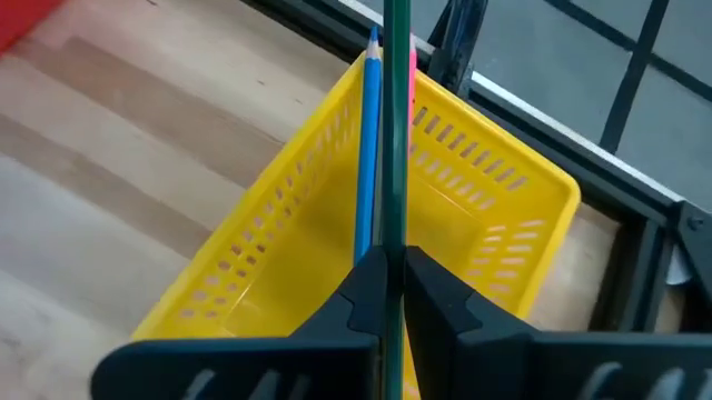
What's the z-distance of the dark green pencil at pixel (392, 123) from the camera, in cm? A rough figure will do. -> 10 centimeters.
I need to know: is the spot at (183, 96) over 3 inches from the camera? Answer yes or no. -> Yes.
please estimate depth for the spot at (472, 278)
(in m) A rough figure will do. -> 0.19 meters.
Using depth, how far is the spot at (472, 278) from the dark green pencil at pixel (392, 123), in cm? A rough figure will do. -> 12 centimeters.
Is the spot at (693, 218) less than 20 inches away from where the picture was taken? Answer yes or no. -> Yes.
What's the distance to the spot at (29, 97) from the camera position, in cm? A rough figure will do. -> 18 centimeters.
